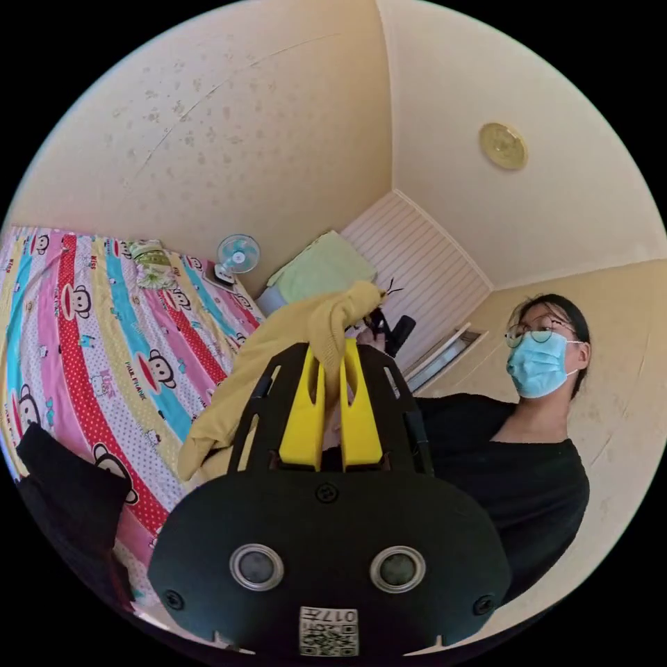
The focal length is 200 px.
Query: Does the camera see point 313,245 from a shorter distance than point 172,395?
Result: no
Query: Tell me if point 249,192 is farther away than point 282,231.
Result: no
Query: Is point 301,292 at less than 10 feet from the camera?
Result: yes
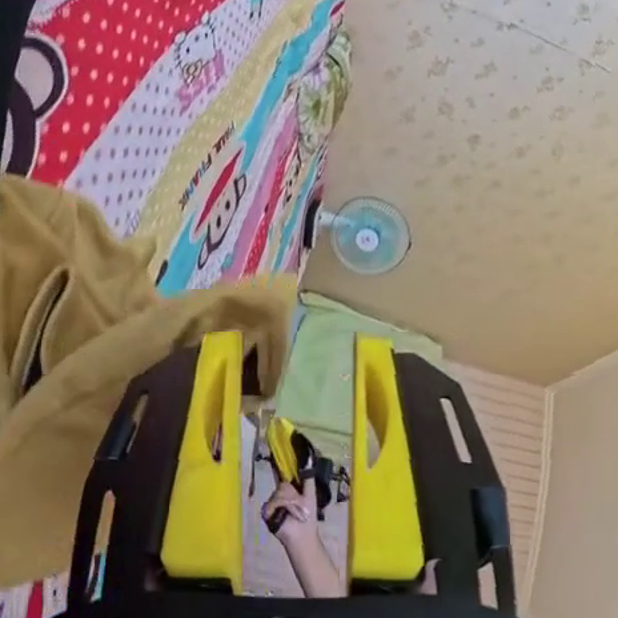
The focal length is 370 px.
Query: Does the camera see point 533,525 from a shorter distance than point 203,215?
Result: no
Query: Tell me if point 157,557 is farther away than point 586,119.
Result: no
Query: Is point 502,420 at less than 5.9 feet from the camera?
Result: no
